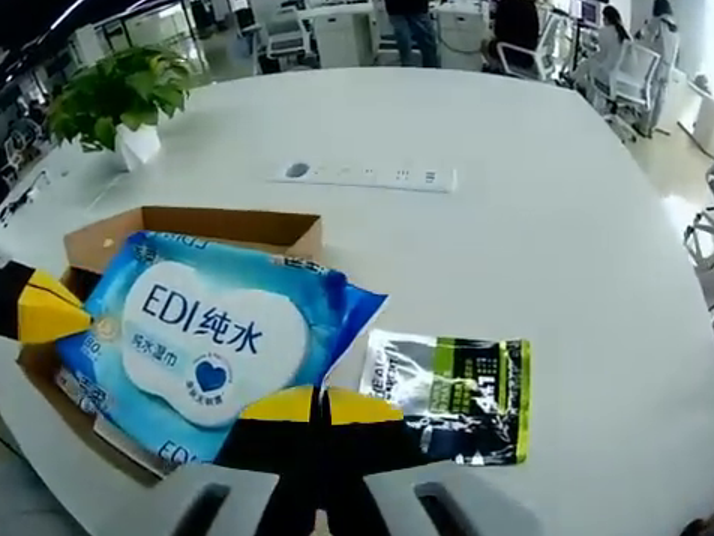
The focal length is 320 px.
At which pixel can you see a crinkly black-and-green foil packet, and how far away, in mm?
(455, 397), 254 mm

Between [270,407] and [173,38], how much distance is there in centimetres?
686.0

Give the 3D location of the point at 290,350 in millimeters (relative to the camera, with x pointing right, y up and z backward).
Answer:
(-28, -36, -130)

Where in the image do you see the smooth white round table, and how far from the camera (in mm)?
[560,239], 354 mm

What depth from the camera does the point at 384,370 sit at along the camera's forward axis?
28.0 cm

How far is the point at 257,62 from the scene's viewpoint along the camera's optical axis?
2.952 metres

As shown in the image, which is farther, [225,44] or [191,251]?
[225,44]

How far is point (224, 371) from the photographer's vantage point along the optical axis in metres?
0.126

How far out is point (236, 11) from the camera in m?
3.866

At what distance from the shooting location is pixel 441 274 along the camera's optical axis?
1.119 feet

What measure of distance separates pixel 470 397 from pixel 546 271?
180 mm

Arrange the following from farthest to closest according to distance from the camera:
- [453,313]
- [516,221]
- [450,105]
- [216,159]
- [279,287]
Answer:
1. [450,105]
2. [216,159]
3. [516,221]
4. [453,313]
5. [279,287]

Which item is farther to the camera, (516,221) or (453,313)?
(516,221)

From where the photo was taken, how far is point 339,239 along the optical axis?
38.8 cm

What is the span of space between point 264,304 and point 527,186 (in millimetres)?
436

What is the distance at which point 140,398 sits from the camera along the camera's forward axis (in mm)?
121

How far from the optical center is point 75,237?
289 millimetres

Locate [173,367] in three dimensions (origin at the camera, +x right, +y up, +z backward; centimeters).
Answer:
(-8.5, -4.9, -12.7)

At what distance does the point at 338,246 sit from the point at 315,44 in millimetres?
3098
